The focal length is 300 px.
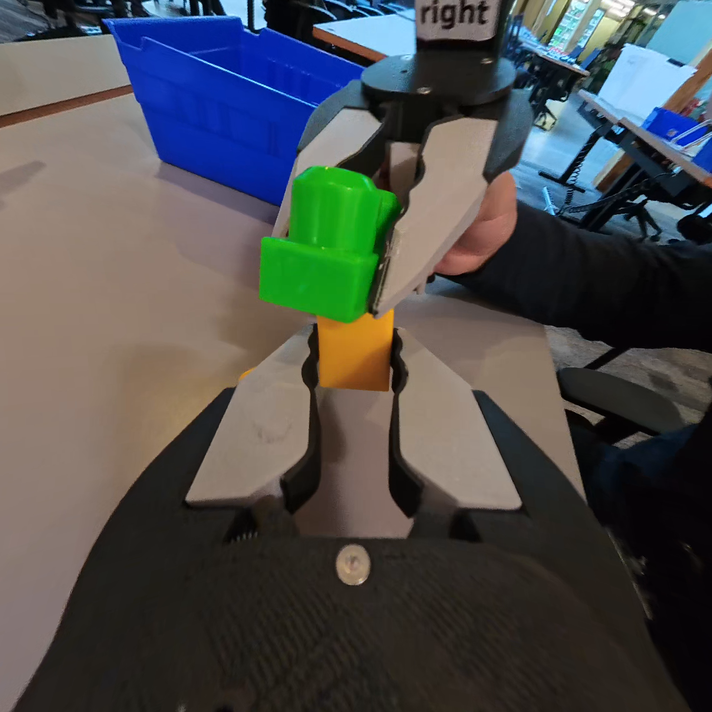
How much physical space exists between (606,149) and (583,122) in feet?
4.268

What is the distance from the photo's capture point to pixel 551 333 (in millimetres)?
1636

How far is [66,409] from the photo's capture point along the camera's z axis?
0.162 metres

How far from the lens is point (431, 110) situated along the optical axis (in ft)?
0.451

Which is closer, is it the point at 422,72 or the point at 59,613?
the point at 59,613

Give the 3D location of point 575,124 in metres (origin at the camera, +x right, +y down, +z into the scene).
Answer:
(3.580, -3.779, 4.867)

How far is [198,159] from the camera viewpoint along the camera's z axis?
312mm

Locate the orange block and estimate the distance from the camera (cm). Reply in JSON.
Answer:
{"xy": [352, 356], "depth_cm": 12.5}

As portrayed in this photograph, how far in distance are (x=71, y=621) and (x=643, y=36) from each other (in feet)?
25.855

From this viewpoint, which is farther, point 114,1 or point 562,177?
point 562,177

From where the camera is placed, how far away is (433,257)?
0.101 metres

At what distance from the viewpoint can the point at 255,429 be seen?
8.0 centimetres

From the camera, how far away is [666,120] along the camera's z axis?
1.847 m

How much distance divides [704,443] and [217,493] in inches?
18.15

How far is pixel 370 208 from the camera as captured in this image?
85mm

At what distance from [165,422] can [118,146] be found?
338 mm

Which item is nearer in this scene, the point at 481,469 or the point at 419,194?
the point at 481,469

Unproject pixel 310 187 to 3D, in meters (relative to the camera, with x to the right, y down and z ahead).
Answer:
(-0.012, -0.045, 0.080)
